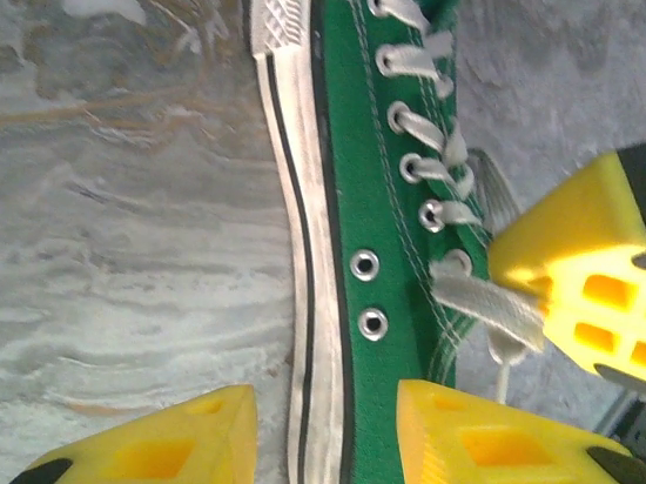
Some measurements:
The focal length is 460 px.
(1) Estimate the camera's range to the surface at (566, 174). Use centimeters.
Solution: About 34.0 centimeters.
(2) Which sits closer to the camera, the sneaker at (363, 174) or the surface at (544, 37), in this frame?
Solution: The sneaker at (363, 174) is nearer.
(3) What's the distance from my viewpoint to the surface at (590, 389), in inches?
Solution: Roughly 14.5 inches.
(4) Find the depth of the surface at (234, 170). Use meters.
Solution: I'd estimate 0.150 meters.
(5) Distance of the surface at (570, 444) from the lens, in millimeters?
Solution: About 65 millimeters.
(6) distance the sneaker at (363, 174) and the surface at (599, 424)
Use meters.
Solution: Just about 0.368 meters.
